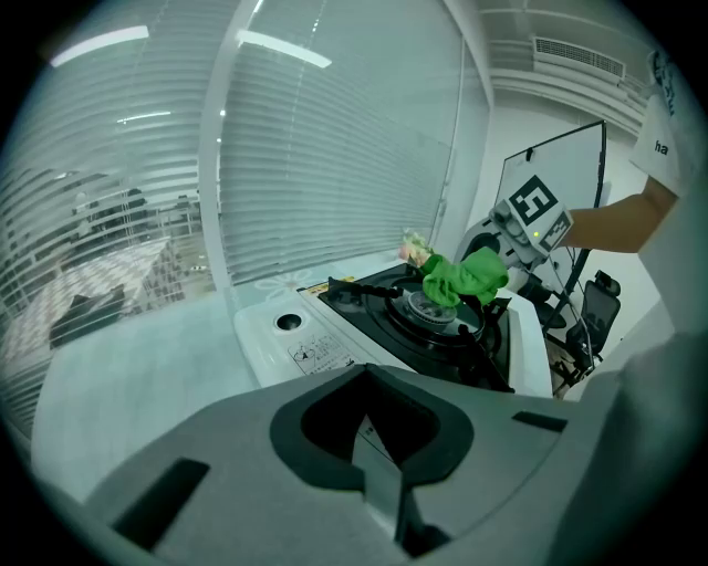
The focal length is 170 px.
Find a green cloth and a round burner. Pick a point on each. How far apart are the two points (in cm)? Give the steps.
Green cloth: at (480, 274), depth ≈ 19.5 cm
Round burner: at (426, 310), depth ≈ 20.9 cm
Offset across the image ≈ 8.8 cm
Depth offset = 20.9 - 19.5 = 1.4 cm
Total distance = √(offset across the image² + depth offset²) = √(8.8² + 1.4²) = 8.9 cm
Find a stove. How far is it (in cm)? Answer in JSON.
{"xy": [379, 318], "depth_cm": 17.3}
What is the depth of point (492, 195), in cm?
135.6
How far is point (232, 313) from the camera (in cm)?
25.2
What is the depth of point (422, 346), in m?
0.144
